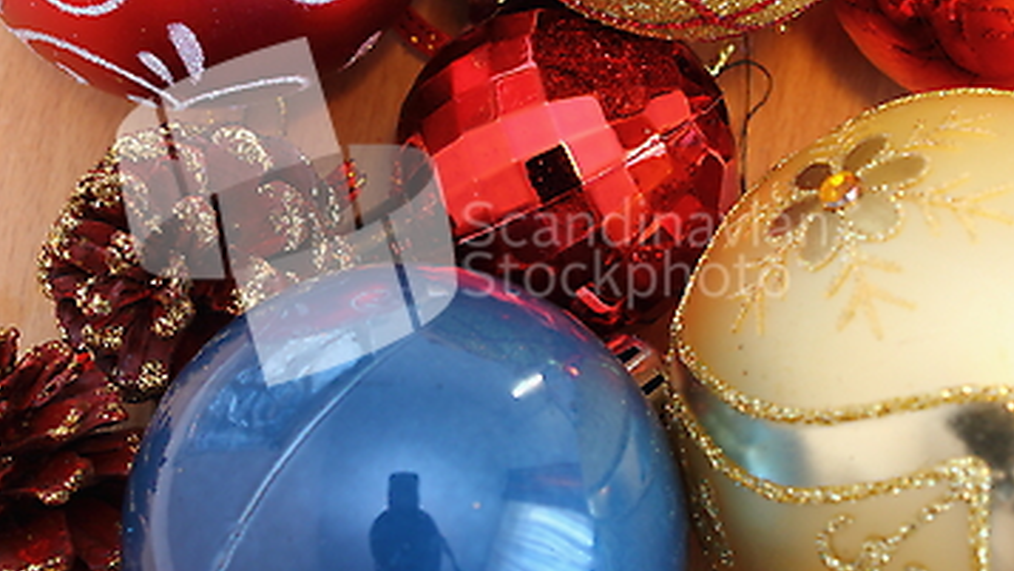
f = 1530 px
From this vantage point, how far off is the pine cone at <180, 245>?
[A] 10.9 cm
[B] 32.4 cm
[C] 18.8 cm
[D] 56.0 cm
Answer:
C
Measure the straight-line distance from the christmas ball at <575, 160> to the pine cone at <180, 245>.
[A] 1.1 cm
[B] 5.0 cm
[C] 3.1 cm
[D] 1.9 cm
Answer:
B
what depth is the point at <569, 285> at
[A] 19.8 cm
[B] 85.9 cm
[C] 41.2 cm
[D] 9.5 cm
Answer:
A
Let me know the depth of the christmas ball at <575, 160>.
[A] 85.7 cm
[B] 18.9 cm
[C] 40.3 cm
Answer:
B
Tell me how much more distant the point at <259, 12> is than the point at <924, 555>.
[A] 3.1 cm
[B] 6.5 cm
Answer:
A
How far is the point at <762, 424> from me, looking through this camera?
[A] 8.6 cm
[B] 16.7 cm
Answer:
B
Compute the norm of the vector from the point at <259, 12> to the point at <924, 555>.
[A] 10.1 cm
[B] 4.2 cm
[C] 15.5 cm
[D] 6.5 cm
Answer:
A
